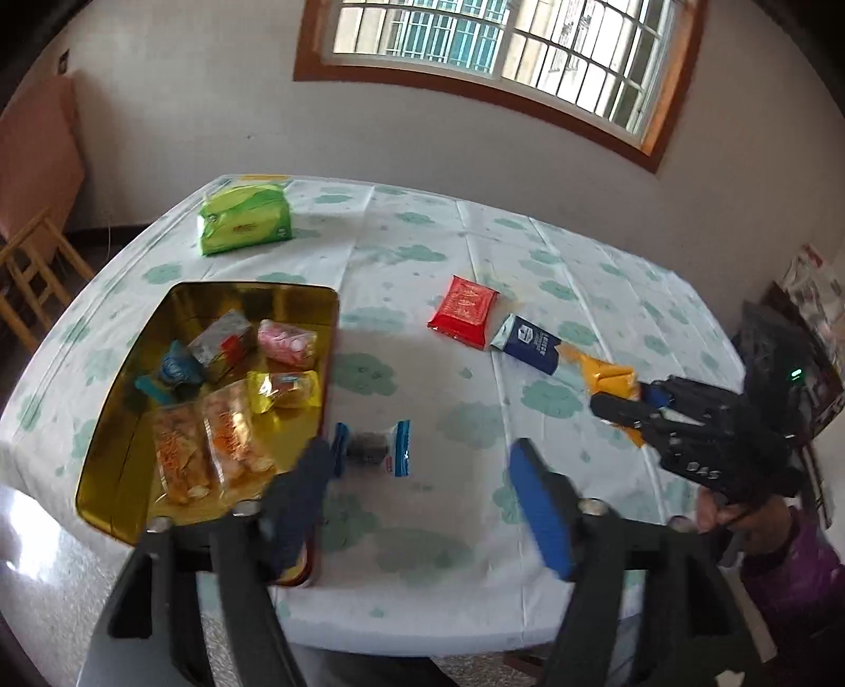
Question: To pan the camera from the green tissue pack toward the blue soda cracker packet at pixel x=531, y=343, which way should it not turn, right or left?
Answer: left

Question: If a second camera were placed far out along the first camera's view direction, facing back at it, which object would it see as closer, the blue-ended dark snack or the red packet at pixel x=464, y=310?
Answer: the red packet

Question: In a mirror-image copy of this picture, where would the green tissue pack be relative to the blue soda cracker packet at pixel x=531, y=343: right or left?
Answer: right

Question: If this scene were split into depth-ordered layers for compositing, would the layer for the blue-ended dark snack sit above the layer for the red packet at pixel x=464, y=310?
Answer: yes

